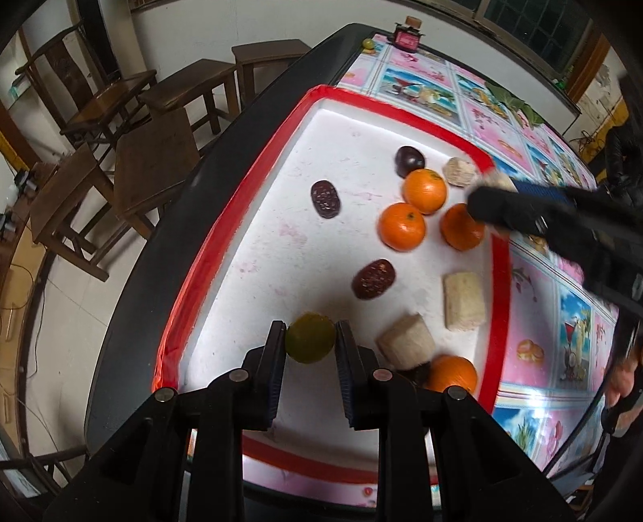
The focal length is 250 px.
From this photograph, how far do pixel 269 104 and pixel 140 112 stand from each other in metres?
1.584

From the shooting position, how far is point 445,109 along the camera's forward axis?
0.283 m

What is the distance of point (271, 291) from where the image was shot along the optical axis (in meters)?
0.154

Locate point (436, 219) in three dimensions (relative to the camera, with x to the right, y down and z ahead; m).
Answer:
(0.097, -0.035, 0.192)

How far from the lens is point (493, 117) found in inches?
12.37

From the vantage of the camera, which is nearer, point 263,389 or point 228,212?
point 263,389

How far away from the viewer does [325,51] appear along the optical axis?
1.027ft

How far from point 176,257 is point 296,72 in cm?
28.5

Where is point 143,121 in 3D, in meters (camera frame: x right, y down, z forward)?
(-1.129, -0.914, 1.108)

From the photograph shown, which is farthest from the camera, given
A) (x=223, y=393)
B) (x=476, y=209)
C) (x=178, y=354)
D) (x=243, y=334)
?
(x=243, y=334)

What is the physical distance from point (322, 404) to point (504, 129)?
1.588 ft

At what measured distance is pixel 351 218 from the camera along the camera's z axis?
182 mm

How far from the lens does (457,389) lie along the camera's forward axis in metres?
0.067

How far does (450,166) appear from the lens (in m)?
0.204

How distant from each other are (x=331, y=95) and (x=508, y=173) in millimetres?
251

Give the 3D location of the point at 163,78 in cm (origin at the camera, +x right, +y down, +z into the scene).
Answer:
(-112.6, -133.7, 116.4)

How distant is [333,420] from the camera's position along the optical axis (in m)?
0.128

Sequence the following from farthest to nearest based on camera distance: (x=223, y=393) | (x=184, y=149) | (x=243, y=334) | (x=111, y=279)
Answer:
1. (x=111, y=279)
2. (x=184, y=149)
3. (x=243, y=334)
4. (x=223, y=393)

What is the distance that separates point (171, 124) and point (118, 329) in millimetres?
723

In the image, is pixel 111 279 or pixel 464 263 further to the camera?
pixel 111 279

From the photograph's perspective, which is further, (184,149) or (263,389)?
(184,149)

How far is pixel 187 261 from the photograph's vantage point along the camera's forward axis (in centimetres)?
15.5

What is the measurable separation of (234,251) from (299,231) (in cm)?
4.7
